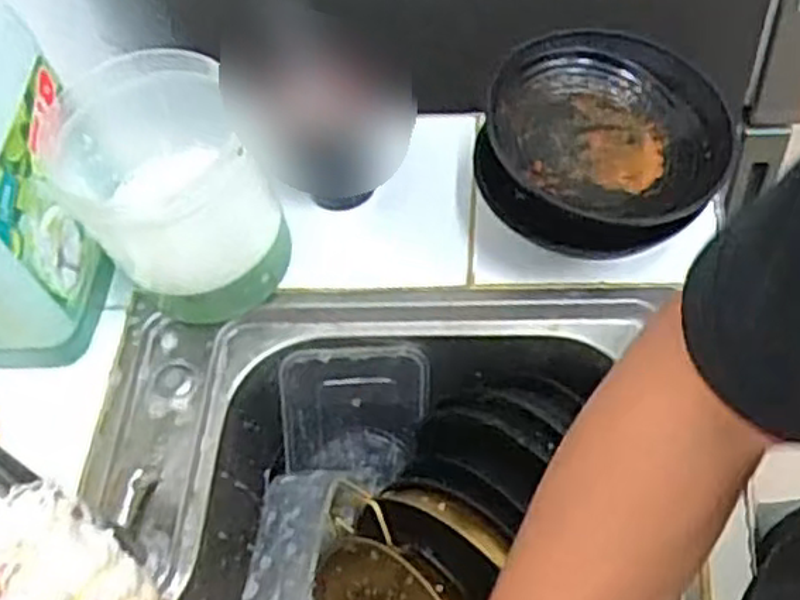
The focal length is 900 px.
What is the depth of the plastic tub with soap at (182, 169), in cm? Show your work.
Edges: (105, 62), (224, 323)
Actual size: about 20.9 cm
Apparent size = sqrt((224 - 105)^2 + (323 - 62)^2) = 287 px
Depth = focal length * actual size / apparent size = 900 * 20.9 / 287 = 65.5 cm
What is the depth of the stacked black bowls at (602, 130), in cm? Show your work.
Edges: (474, 143), (734, 143)
Actual size: about 19.2 cm
Apparent size = 734 - 474 = 260 px
Depth = focal length * actual size / apparent size = 900 * 19.2 / 260 = 66.5 cm
